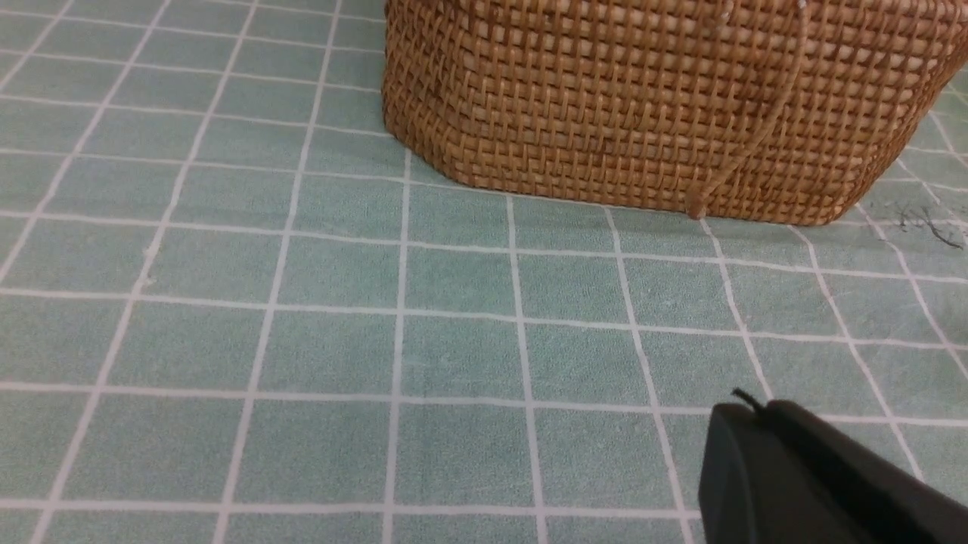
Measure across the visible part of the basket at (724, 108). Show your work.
Real size ~ 24.7 cm
Edges: (383, 112), (926, 112)
Size in pixels = 926 - 383 = 543 px
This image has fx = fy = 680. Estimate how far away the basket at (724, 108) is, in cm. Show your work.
Distance = focal length * real size / size in pixels = 680 * 24.7 / 543 = 30.9 cm
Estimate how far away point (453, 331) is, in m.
0.269
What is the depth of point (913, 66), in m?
0.271
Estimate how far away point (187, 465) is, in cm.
21.1
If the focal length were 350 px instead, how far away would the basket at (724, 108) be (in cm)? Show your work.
Distance = focal length * real size / size in pixels = 350 * 24.7 / 543 = 15.9 cm
